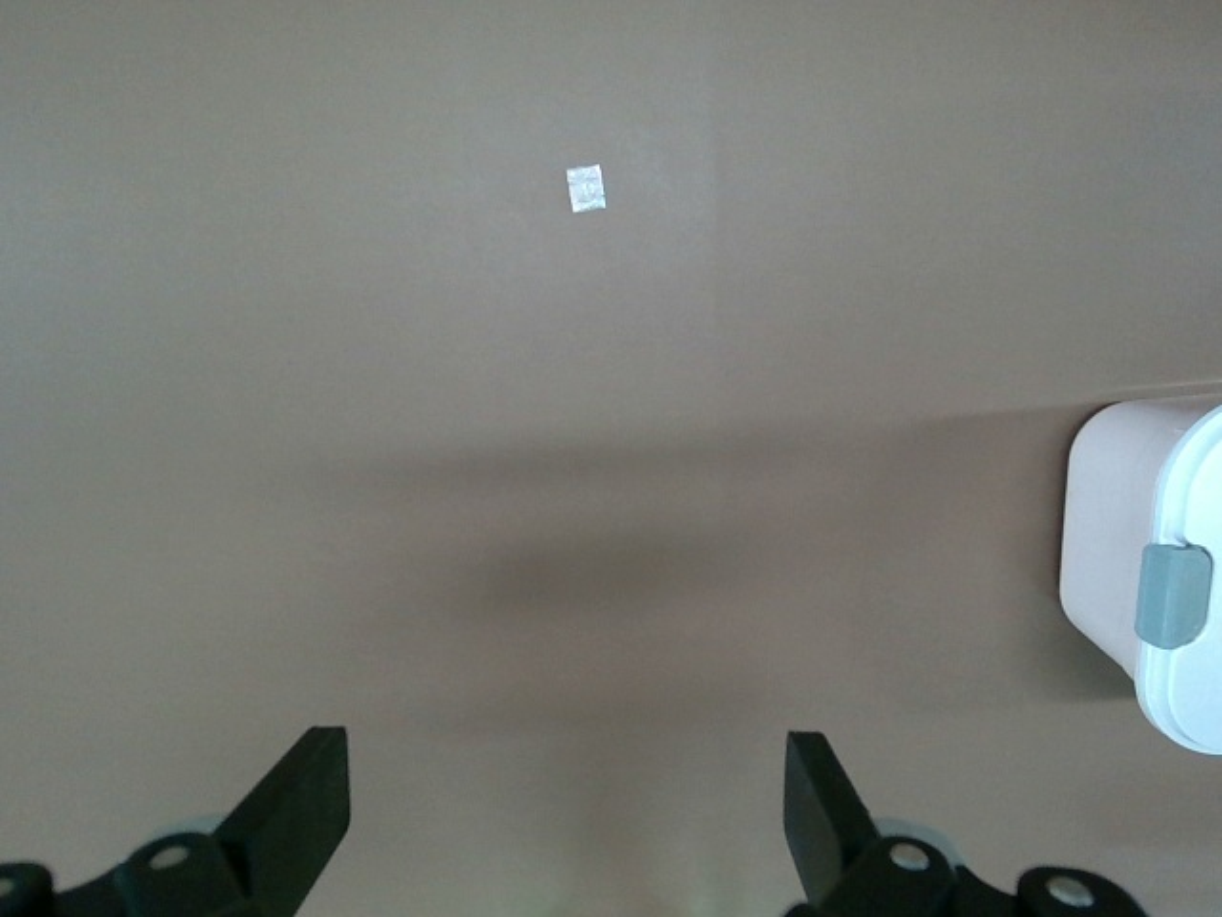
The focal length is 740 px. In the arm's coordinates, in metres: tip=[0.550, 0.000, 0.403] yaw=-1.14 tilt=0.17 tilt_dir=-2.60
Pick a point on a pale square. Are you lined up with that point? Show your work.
Pale square: pixel (587, 186)
Where the gripper would land: (592, 414)
Offset right in the picture ≈ 0.002 m
Offset up in the picture ≈ 0.162 m
Picture right, in the arm's axes = (cos(yaw), sin(yaw)) = (cos(-1.14), sin(-1.14)) = (0.418, -0.909)
Picture up, in the arm's axes = (-sin(yaw), cos(yaw)) = (0.909, 0.418)
Move = offset right · picture right + offset up · picture up = 0.002 · (0.418, -0.909) + 0.162 · (0.909, 0.418) = (0.148, 0.066) m
New position = tip + move = (0.550, 0.000) + (0.148, 0.066) = (0.698, 0.066) m
Length of the move = √(0.148² + 0.066²) = 0.162 m
Lined up (within 0.02 m)? 0.162 ≥ 0.02, so no
